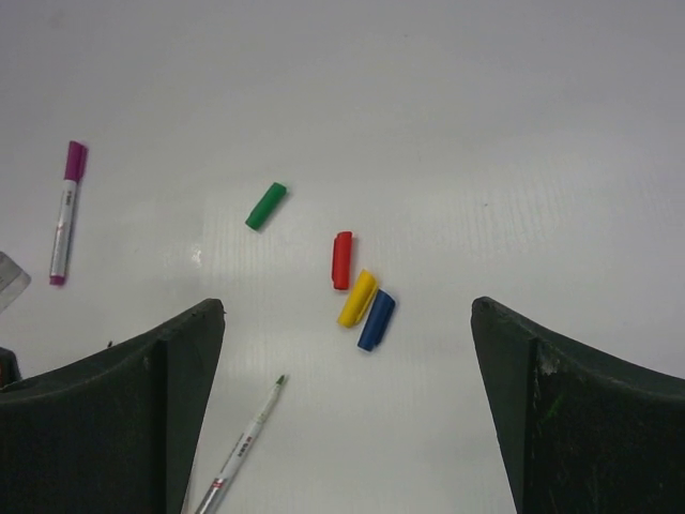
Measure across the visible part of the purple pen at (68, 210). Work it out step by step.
Real span ≈ 14.0 cm
Edges: (57, 286), (79, 142)
Span in the image = √((79 - 57)² + (286 - 142)²) = 146 px
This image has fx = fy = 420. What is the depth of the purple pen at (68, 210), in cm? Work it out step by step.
Depth = focal length × real span / span in the image = 420 × 14.0 / 146 = 40.3 cm
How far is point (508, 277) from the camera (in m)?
0.278
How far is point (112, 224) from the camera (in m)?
0.375
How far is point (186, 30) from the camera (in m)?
0.414
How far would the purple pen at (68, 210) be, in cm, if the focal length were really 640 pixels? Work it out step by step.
Depth = focal length × real span / span in the image = 640 × 14.0 / 146 = 61.4 cm
